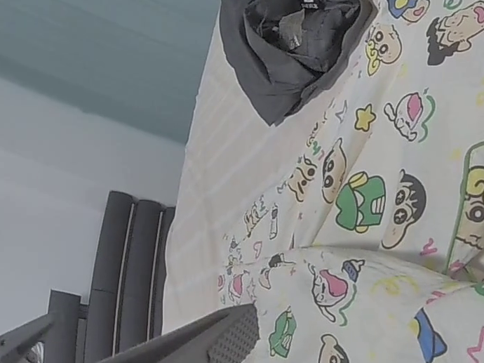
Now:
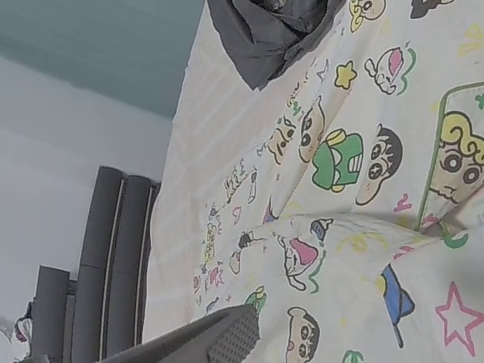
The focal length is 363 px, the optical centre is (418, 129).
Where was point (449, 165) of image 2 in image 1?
[475, 216]
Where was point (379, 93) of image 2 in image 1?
[400, 137]
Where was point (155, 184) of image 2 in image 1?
[166, 208]
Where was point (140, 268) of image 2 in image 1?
[151, 292]
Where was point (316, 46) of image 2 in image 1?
[332, 85]
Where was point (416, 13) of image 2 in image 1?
[433, 60]
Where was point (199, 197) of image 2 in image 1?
[217, 229]
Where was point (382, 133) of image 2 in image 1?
[405, 179]
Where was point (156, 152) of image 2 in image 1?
[168, 177]
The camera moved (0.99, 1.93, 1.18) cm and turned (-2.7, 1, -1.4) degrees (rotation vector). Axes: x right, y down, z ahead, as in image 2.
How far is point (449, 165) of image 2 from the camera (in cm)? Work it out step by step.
Same point in image 1: (475, 216)
Lens distortion: small
Without the rotation = (475, 216) rotated by (2.7, -1, 1.4) degrees = (466, 199)
Disparity in y = 199 - 165 = 34 px
Pixels from centre = 199 - 129 = 70 px
Depth = (focal length × move down - pixels from centre × move ahead) / disparity = (363 × 1.93 - 70 × 1.18) / 34 = (700.59 - 82.6) / 34 = 617.99 / 34 = 18.2 cm
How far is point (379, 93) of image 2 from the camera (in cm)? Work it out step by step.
Same point in image 1: (400, 137)
Lens distortion: small
Without the rotation = (400, 137) rotated by (2.7, -1, 1.4) degrees = (394, 119)
Disparity in y = 119 - 93 = 26 px
Pixels from centre = 119 - 129 = -10 px
Depth = (focal length × move down - pixels from centre × move ahead) / disparity = (363 × 1.93 - (-10) × 1.18) / 26 = (700.59 - (-11.8)) / 26 = 712.39 / 26 = 27.4 cm
